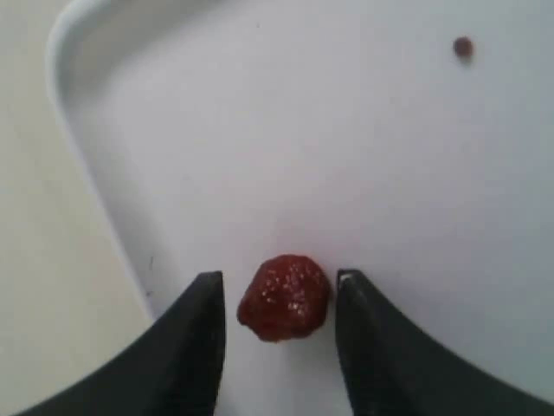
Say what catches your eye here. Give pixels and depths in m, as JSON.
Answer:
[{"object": "loose date", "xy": [285, 297], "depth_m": 0.122}, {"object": "flat white rectangular tray", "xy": [216, 130], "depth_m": 0.130}]

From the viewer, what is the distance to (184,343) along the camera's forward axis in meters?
0.08

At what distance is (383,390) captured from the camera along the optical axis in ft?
0.25

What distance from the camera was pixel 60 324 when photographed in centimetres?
21.9

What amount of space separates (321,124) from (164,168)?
6.0 cm

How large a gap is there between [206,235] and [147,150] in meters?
0.04

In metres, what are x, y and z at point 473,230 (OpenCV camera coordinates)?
(0.048, 0.010, 0.103)

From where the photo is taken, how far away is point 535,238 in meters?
0.10

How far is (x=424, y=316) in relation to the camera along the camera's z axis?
117 mm

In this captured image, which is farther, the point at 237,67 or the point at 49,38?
the point at 49,38

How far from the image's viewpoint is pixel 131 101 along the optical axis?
14.3 cm

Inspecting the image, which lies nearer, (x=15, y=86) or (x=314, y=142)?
(x=314, y=142)

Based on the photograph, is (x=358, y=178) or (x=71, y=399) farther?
(x=358, y=178)

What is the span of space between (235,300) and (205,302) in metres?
0.06

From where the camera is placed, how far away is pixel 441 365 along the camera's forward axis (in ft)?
0.23

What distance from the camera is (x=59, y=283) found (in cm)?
20.7

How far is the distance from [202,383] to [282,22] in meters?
0.09

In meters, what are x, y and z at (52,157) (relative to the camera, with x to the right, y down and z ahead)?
(-0.091, -0.013, 0.176)
